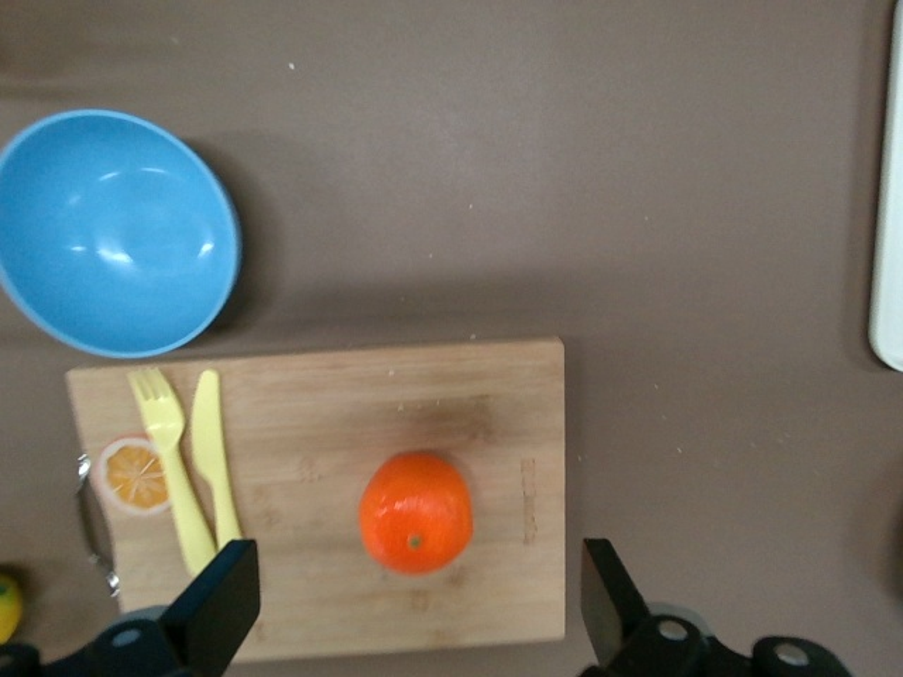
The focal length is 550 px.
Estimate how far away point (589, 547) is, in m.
0.142
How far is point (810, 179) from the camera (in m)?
0.357
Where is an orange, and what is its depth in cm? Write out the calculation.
Location: (415, 518)
Opposite edges: (415, 452), (415, 573)
Size in the image = 573 − 452 = 121 px
Real size ≈ 7.5 cm
Distance = focal length × real size ÷ size in the image = 550 × 7.5 ÷ 121 = 34.1 cm
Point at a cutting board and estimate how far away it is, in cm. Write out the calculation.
Location: (315, 419)
Opposite edges: (238, 509), (564, 488)
Size in the image = √((564 − 238)² + (509 − 488)²) = 327 px
Real size ≈ 23.0 cm
Distance = focal length × real size ÷ size in the image = 550 × 23.0 ÷ 327 = 38.7 cm
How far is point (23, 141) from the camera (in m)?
0.286
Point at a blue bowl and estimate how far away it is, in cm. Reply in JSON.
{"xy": [120, 247], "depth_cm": 33.8}
